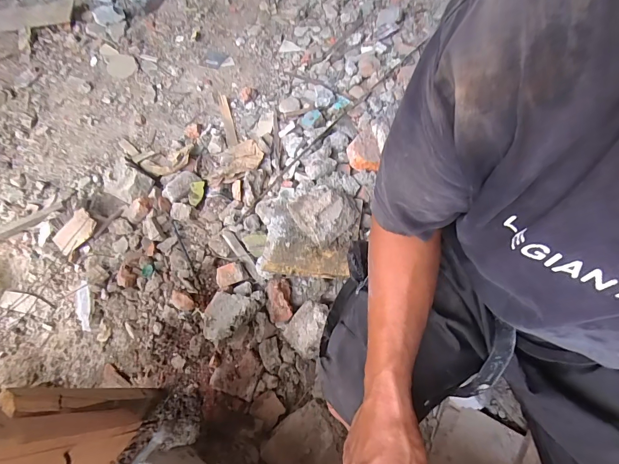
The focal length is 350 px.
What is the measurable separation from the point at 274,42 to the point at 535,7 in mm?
1171

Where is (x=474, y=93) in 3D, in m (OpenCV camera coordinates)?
(0.091, -0.077, 0.191)

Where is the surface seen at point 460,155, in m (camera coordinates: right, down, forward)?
(0.096, -0.048, 0.220)

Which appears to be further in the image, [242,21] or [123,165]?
[242,21]

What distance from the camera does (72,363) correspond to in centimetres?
79.5

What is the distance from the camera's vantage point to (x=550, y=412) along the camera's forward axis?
16.29 inches

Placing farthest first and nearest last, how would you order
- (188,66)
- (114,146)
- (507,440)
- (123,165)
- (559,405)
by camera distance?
(188,66)
(114,146)
(123,165)
(507,440)
(559,405)

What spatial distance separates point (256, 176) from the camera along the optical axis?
0.90 metres

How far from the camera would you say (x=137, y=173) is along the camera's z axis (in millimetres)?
880

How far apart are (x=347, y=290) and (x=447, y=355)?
159mm

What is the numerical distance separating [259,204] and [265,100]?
1.321 feet

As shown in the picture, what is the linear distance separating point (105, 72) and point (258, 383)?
3.596 ft

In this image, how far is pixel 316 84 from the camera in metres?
1.04

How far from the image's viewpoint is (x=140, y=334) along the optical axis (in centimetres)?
78.4

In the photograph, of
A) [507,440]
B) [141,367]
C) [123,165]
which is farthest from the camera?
[123,165]

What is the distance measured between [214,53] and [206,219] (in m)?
0.66

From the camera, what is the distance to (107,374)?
0.77 meters

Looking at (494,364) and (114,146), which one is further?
(114,146)

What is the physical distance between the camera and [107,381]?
2.527 ft

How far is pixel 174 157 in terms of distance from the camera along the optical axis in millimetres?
943

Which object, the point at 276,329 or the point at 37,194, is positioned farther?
the point at 37,194

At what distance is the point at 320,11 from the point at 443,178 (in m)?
1.21

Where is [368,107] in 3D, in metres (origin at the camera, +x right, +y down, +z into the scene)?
(0.169, -0.360, 1.000)
